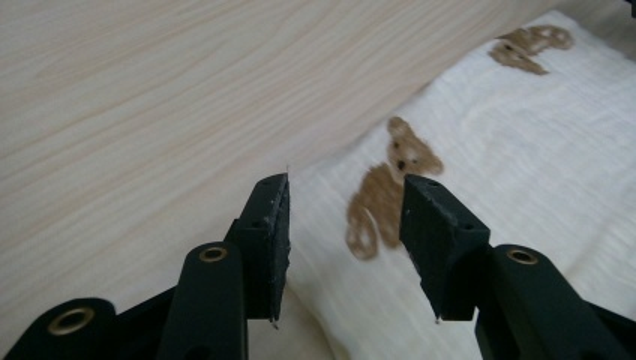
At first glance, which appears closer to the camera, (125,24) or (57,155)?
(57,155)

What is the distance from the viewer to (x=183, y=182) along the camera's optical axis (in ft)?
0.57

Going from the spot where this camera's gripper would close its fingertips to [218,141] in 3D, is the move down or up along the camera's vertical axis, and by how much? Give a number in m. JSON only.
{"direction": "up", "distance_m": 0.030}

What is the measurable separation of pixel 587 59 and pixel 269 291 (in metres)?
0.29

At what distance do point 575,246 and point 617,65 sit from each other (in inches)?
6.54

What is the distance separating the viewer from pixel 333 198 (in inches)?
6.82

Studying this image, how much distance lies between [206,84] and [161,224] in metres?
0.10

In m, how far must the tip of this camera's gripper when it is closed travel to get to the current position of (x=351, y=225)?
0.06

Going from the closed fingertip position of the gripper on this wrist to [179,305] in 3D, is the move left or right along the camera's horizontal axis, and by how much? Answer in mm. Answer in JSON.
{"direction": "left", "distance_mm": 33}

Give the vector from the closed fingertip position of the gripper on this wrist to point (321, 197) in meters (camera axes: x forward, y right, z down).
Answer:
(0.060, -0.008, 0.002)

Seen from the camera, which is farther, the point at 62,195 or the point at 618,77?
the point at 618,77

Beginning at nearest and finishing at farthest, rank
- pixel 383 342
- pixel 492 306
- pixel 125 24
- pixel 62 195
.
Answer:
pixel 492 306, pixel 383 342, pixel 62 195, pixel 125 24

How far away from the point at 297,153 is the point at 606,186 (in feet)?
0.59

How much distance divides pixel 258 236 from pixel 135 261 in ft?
0.36

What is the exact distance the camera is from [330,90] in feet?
0.69

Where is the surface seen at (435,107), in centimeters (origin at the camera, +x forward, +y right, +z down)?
(21.0, 7.6, -4.7)

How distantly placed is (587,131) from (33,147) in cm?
33.2

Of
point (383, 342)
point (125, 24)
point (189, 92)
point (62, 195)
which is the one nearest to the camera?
point (383, 342)

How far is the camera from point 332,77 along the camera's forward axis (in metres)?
0.22

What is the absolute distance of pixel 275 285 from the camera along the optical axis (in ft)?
0.26

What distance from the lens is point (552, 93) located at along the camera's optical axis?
22.3 centimetres

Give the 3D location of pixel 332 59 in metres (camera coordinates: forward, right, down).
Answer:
(0.227, 0.010, -0.084)

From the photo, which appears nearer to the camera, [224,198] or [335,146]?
[224,198]

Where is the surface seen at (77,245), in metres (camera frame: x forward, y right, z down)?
(0.154, -0.115, 0.031)

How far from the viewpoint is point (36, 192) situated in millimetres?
166

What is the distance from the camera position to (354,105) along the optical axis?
20.7cm

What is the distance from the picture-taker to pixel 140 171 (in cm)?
17.5
